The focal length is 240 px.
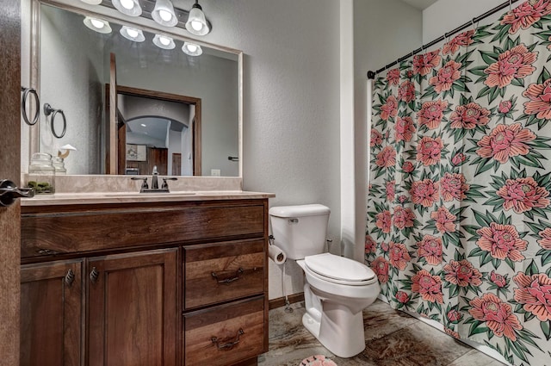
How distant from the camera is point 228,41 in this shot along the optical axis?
1.71 m

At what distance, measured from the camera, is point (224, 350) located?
115 cm

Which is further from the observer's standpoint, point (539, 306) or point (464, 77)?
point (464, 77)

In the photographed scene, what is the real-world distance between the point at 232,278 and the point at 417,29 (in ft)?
9.64

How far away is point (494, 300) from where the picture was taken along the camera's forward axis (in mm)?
1302

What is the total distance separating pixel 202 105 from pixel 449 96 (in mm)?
1603

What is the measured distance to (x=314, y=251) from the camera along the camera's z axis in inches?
68.9

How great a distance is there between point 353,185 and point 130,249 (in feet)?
5.51

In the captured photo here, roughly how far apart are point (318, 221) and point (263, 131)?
787 millimetres

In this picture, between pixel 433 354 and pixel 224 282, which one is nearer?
pixel 224 282

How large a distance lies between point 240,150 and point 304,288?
45.6 inches

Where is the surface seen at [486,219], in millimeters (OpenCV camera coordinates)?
(1166, 200, 1333)

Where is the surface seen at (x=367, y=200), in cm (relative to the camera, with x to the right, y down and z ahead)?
(81, 15, 214)

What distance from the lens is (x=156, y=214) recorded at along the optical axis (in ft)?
3.35

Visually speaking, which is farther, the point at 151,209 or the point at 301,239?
the point at 301,239

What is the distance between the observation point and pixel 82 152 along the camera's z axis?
4.39 feet

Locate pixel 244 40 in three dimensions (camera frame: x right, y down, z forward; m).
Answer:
(-0.23, -1.04, 1.75)

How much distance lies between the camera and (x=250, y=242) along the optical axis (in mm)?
1227

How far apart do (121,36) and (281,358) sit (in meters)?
2.09

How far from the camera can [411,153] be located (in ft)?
5.80

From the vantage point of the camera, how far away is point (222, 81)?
5.57 feet
